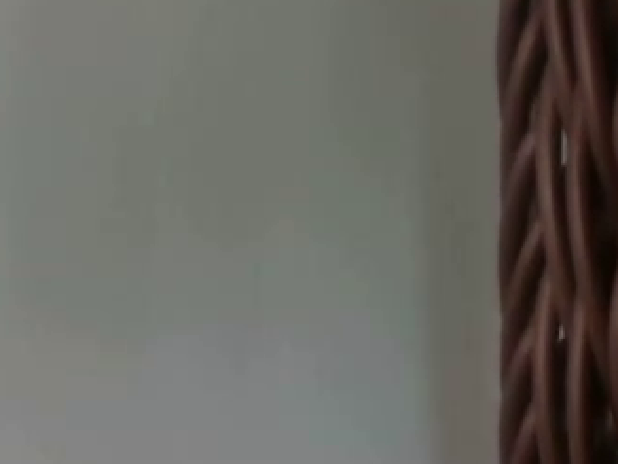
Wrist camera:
Quick sanity check: the surface at (133, 271) more than 5 inches out from the camera?
Yes.
Quick sanity check: the surface at (370, 273) more than 6 inches out from the camera?
Yes.
Quick sanity check: the surface at (298, 93) more than 4 inches out from the camera?
Yes.
Quick sanity check: the surface at (309, 330) more than 4 inches out from the camera?
Yes.
